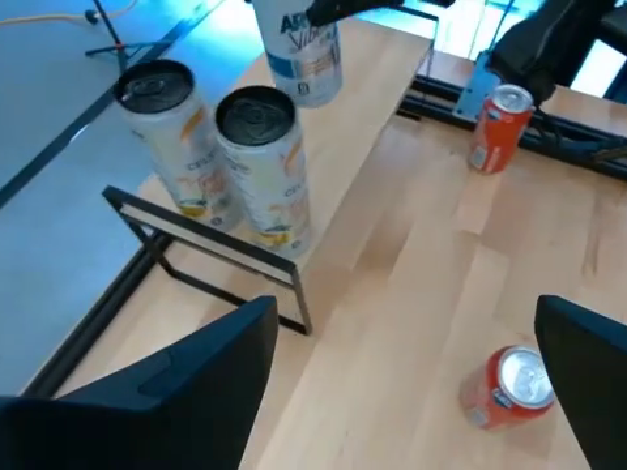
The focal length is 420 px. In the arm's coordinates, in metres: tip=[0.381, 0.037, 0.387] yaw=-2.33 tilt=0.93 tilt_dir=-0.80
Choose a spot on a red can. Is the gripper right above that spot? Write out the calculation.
Red can: pixel (506, 397)
Going straight down, the gripper lands at: (355, 464)
Error right in the image ≈ 0.127 m
Error up in the image ≈ 0.042 m
Image right, in the arm's axes = (cos(yaw), sin(yaw)) = (cos(-2.33), sin(-2.33)) = (-0.688, -0.725)
Image up, in the arm's axes = (-sin(yaw), cos(yaw)) = (0.725, -0.688)
Move = error right × image right + error up × image up = 0.127 × (-0.688, -0.725) + 0.042 × (0.725, -0.688) = (-0.057, -0.121) m
Target = tip + move = (0.381, 0.037) + (-0.057, -0.121) = (0.324, -0.084) m
Distance to move = √((-0.057)² + (-0.121)²) = 0.134 m
Lined up (within 0.02 m)? 0.134 ≥ 0.02, so no
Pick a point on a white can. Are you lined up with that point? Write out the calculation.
White can: pixel (299, 45)
Going straight down, the gripper lands at: (355, 464)
Error right in the image ≈ -0.052 m
Error up in the image ≈ 0.233 m
Image right, in the arm's axes = (cos(yaw), sin(yaw)) = (cos(-2.33), sin(-2.33)) = (-0.688, -0.725)
Image up, in the arm's axes = (-sin(yaw), cos(yaw)) = (0.725, -0.688)
Move = error right × image right + error up × image up = -0.052 × (-0.688, -0.725) + 0.233 × (0.725, -0.688) = (0.205, -0.123) m
Target = tip + move = (0.381, 0.037) + (0.205, -0.123) = (0.586, -0.086) m
Distance to move = √(0.205² + (-0.123)²) = 0.239 m
Lined up (within 0.02 m)? 0.239 ≥ 0.02, so no
